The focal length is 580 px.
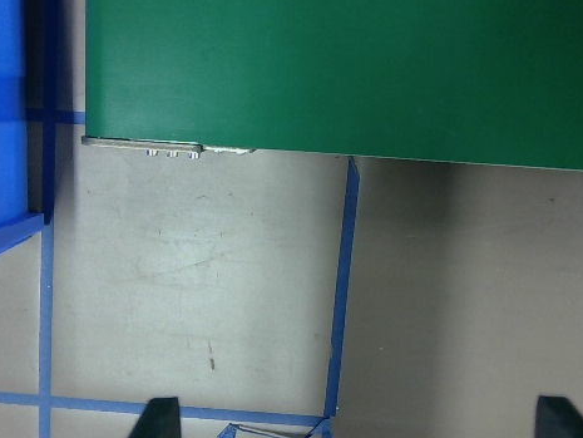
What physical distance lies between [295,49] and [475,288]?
24.4 cm

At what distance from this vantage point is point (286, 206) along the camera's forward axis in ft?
1.53

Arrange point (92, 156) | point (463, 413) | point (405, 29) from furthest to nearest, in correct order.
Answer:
1. point (463, 413)
2. point (92, 156)
3. point (405, 29)

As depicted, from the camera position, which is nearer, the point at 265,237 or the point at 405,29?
the point at 405,29

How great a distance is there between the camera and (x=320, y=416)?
0.50 m

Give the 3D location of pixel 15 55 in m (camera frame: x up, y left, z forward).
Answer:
(0.119, 0.201, 0.430)

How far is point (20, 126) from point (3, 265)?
0.12 metres

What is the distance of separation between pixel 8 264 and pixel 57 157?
9.8 centimetres

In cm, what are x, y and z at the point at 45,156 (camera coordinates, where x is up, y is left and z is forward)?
(5.0, 19.3, 46.5)

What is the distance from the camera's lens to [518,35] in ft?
1.22

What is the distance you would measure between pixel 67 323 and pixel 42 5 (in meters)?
0.25

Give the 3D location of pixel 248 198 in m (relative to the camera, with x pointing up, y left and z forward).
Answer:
(0.016, 0.034, 0.467)

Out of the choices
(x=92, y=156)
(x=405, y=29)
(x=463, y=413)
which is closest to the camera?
(x=405, y=29)

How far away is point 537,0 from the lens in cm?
36.8

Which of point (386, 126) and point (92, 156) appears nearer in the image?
point (386, 126)

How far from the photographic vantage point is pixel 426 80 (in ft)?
1.24

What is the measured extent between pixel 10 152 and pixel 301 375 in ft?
0.94

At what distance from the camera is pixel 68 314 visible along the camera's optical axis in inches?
19.26

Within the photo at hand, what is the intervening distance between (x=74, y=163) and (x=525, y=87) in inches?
13.43

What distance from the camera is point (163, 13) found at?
375mm

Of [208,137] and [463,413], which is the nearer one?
[208,137]

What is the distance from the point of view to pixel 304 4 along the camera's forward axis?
1.221ft

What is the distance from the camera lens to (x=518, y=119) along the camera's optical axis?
1.250 feet
